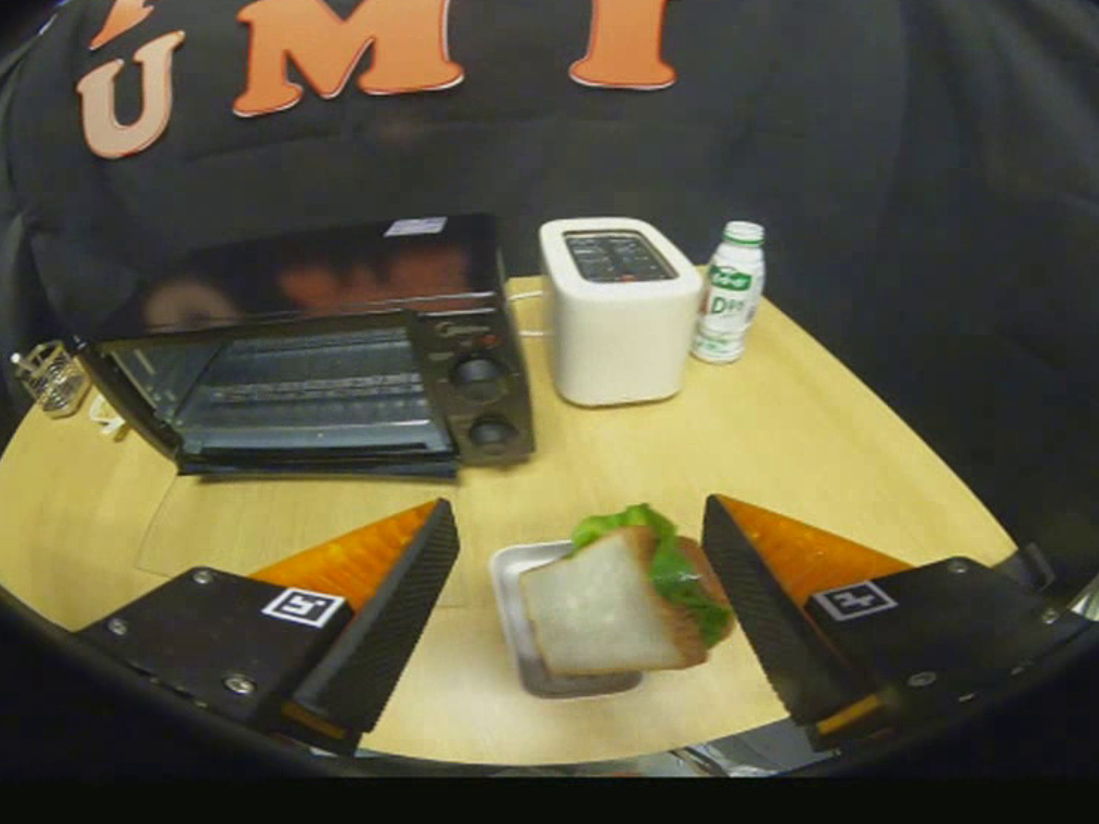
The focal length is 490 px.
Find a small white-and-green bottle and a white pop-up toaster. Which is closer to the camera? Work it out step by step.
Small white-and-green bottle: pixel (732, 292), depth ~ 46.3 cm
White pop-up toaster: pixel (620, 311), depth ~ 38.7 cm
Compare the depths: 38.7 < 46.3
Answer: white pop-up toaster
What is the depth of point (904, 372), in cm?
73.5
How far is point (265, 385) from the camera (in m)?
0.420
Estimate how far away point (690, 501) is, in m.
0.367
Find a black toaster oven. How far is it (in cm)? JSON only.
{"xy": [313, 360], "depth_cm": 45.7}
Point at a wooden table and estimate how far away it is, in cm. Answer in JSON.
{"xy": [805, 443], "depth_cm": 41.8}
